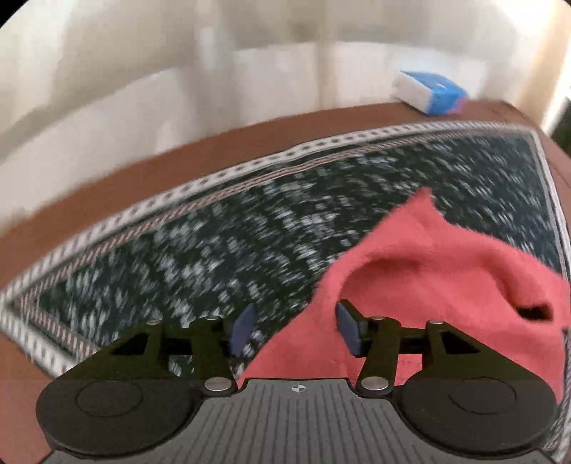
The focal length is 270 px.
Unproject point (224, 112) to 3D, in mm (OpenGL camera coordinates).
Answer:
(-101, 181, -335)

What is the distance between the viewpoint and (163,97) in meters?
0.276

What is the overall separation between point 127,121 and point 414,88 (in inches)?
18.12

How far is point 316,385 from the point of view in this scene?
6.1 cm

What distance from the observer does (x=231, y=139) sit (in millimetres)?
340

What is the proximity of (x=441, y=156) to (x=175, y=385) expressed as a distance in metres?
0.394

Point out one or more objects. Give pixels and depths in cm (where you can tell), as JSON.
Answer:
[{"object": "pink-red cloth", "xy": [435, 271]}, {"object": "brown table", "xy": [143, 171], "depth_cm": 30.3}, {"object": "dark patterned mat", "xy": [214, 243], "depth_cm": 23.8}]

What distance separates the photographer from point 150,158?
0.322 m

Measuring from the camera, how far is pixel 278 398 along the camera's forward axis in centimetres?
5.5

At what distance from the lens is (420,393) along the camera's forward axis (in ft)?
0.171

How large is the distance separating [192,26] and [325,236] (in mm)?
292

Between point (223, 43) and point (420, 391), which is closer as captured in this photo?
point (420, 391)

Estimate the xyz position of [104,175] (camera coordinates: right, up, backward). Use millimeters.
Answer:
(-280, 96, -308)

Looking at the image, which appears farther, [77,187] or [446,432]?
[77,187]

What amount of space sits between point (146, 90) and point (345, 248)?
304 millimetres

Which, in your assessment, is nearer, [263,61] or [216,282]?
[216,282]

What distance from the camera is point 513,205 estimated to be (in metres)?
0.284

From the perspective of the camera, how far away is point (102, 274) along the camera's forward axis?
213 mm
